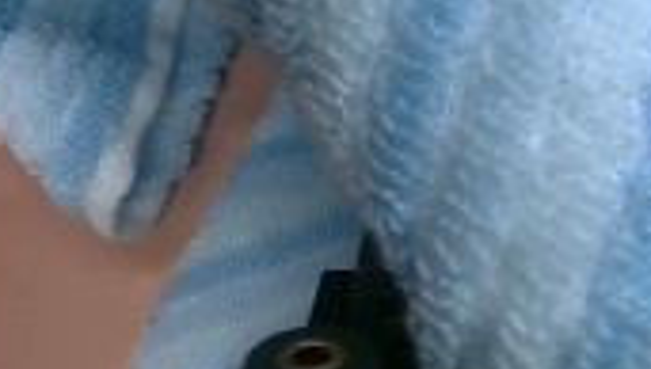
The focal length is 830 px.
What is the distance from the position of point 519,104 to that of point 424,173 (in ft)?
0.035

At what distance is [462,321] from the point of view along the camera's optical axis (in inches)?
2.89

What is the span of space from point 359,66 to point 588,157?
0.075ft

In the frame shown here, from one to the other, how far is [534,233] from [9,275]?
0.402 ft

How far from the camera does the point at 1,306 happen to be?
16.4cm

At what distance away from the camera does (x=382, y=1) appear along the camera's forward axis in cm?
7.7

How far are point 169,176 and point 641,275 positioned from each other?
0.360 ft

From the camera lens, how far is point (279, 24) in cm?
8.1

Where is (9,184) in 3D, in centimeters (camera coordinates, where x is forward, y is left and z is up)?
(16.9, 6.0, 0.0)

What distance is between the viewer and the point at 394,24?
7.6 centimetres

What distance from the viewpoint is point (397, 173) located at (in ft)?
0.251

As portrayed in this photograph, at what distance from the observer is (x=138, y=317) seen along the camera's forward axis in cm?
16.3

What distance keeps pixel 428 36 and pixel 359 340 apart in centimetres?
2.9

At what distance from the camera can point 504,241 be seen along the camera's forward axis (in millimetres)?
72

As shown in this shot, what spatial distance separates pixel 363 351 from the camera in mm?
75

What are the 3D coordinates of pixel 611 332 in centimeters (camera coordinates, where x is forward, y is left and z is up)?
(6.9, -2.5, -1.3)

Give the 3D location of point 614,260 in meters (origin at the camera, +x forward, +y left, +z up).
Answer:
(0.070, -0.025, -0.007)
